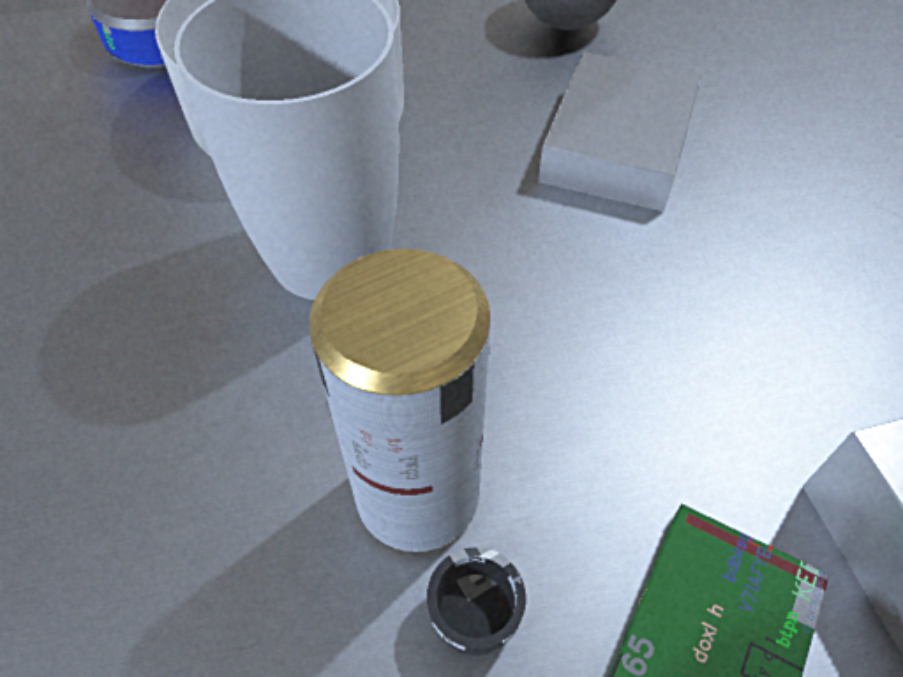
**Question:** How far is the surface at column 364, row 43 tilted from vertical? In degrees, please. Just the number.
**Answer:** 1

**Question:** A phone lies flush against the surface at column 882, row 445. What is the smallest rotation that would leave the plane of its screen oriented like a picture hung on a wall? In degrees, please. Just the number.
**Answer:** 90

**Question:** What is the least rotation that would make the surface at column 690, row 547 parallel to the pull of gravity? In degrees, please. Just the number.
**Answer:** 90

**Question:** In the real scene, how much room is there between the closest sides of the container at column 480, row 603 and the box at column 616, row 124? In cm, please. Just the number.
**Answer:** 22.6

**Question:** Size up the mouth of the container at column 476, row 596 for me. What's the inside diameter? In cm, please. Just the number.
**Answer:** 3.0

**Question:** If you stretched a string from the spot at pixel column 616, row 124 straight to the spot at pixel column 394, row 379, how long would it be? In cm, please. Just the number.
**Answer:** 28.1

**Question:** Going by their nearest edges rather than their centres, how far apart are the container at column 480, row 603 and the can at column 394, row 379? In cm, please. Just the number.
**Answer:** 1.0

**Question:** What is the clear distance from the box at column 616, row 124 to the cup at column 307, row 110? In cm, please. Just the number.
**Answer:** 9.1

